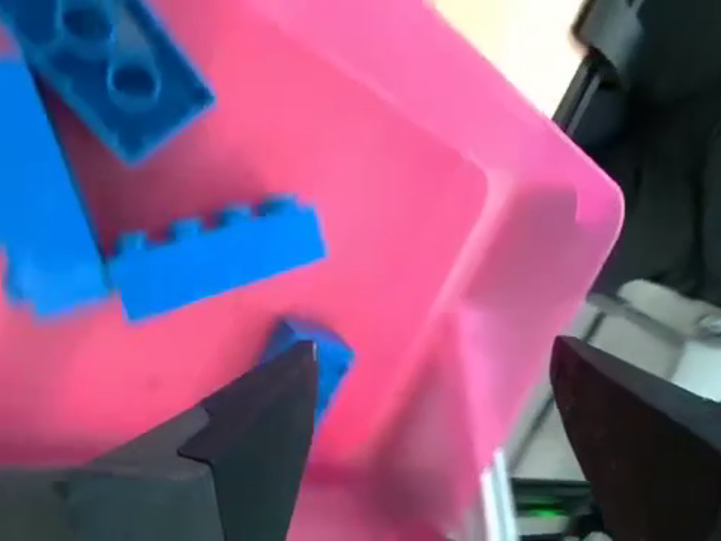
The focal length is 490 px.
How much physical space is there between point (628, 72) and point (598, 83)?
25 millimetres

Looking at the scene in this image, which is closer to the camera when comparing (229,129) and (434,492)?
(229,129)

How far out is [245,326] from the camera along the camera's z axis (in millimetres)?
205

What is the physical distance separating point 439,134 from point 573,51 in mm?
90

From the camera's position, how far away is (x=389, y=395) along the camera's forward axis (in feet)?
0.862

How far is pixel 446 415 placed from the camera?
23.9 cm

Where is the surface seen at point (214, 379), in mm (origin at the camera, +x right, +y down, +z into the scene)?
(-61, 45, 206)

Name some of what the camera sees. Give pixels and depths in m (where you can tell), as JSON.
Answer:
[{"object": "small blue block", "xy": [323, 352]}, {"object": "tray wall", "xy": [506, 302], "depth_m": 0.231}]

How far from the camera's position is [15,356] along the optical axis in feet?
0.538

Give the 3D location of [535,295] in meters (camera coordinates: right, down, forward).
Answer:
(0.080, 0.011, 0.217)

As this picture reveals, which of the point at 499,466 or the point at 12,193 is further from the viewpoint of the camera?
the point at 499,466

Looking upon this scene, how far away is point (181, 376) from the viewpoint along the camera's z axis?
196 mm

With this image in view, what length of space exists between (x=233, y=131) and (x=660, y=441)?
0.158m

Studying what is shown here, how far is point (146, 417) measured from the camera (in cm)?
19.7

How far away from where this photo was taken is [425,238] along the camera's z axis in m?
0.238

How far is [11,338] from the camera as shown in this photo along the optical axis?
16.1cm

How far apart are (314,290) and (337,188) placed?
46 millimetres

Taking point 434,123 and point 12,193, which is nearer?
point 12,193
